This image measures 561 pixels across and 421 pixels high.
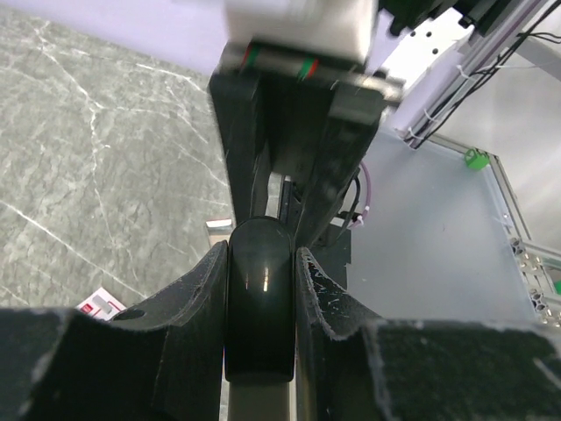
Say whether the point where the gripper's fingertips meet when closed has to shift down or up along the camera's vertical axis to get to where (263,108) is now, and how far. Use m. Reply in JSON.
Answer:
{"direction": "up", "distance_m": 0.066}

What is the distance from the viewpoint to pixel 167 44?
689 millimetres

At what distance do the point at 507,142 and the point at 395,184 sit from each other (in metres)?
0.458

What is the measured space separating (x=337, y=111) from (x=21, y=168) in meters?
0.489

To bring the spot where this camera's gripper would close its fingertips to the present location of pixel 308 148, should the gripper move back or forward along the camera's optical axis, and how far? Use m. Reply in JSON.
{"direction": "forward", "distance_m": 0.033}

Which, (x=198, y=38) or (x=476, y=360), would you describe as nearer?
(x=476, y=360)

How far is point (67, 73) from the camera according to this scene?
0.577m

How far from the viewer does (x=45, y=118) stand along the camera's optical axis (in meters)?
0.512

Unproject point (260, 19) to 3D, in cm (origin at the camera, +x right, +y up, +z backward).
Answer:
(-0.7, 7.4, -13.1)

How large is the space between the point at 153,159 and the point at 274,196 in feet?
0.659

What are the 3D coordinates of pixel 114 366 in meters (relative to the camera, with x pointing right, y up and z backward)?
(-0.015, -0.014, -0.031)

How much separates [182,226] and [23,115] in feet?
0.962

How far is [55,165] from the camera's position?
0.474 m

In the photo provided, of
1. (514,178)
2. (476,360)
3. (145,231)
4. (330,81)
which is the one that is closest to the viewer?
(476,360)

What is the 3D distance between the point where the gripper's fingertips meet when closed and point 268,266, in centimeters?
3.3

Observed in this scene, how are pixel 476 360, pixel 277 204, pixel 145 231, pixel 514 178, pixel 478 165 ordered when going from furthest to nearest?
pixel 514 178
pixel 478 165
pixel 277 204
pixel 145 231
pixel 476 360

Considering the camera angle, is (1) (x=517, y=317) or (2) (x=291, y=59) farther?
(1) (x=517, y=317)

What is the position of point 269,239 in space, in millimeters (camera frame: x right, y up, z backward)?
(-4, -11, -137)

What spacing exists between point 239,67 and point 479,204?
76.9cm

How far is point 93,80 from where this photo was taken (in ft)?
1.932

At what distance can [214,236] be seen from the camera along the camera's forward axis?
49.3 cm

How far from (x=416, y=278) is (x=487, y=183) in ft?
1.342

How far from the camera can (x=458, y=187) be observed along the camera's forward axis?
76.7 cm

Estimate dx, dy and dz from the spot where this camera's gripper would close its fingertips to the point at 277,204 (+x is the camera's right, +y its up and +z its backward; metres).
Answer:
(0.003, 0.031, -0.417)

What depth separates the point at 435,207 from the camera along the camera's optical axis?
69.7 cm

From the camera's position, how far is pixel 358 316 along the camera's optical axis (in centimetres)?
7.8

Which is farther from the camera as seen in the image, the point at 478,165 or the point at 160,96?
the point at 478,165
